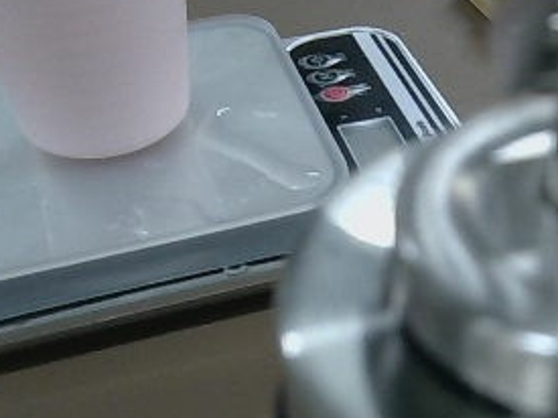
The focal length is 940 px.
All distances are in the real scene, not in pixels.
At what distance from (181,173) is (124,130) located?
0.022 meters

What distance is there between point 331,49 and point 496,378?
28.7 centimetres

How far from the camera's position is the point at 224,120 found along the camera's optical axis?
1.112 ft

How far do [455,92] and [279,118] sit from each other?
4.27 inches

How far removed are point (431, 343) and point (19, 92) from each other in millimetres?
200

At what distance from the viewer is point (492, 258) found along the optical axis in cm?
14.4

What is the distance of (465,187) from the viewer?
0.505 ft

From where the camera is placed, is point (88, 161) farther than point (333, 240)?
Yes

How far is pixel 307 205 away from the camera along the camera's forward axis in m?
0.296

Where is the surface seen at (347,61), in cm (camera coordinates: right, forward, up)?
(2.9, 40.0, 6.1)

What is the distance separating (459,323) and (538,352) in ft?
0.042

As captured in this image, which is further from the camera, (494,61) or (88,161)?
(494,61)

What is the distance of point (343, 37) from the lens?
0.417m

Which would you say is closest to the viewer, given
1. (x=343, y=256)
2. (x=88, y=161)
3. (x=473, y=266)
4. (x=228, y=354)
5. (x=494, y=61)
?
(x=473, y=266)

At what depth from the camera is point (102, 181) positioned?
315mm

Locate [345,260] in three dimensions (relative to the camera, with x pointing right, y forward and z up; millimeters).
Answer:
(12, 165, -9)

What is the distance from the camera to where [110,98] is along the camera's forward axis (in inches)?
12.02

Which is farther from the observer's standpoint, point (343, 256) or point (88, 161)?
point (88, 161)

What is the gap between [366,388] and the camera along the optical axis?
0.148 m

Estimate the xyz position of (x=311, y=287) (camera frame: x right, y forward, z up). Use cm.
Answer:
(0.6, 16.5, -1.4)

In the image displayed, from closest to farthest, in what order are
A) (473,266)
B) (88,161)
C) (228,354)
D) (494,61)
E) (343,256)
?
(473,266)
(343,256)
(228,354)
(88,161)
(494,61)

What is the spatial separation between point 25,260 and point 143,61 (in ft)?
0.232

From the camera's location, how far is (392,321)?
15.4 cm
